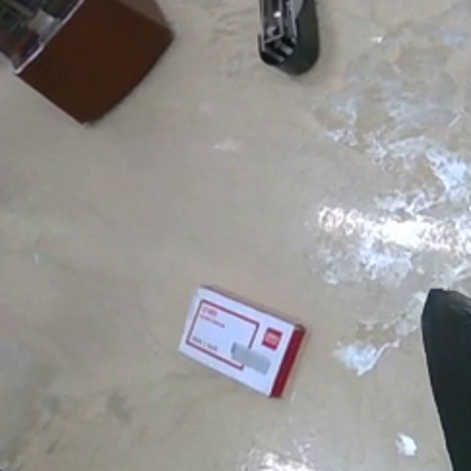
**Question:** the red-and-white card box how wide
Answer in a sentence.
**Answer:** The span of the red-and-white card box from edge to edge is 0.04 meters.

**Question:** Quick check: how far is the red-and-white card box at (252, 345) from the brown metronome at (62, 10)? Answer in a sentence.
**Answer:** The actual distance between the red-and-white card box at (252, 345) and the brown metronome at (62, 10) is close to 0.23 meters.

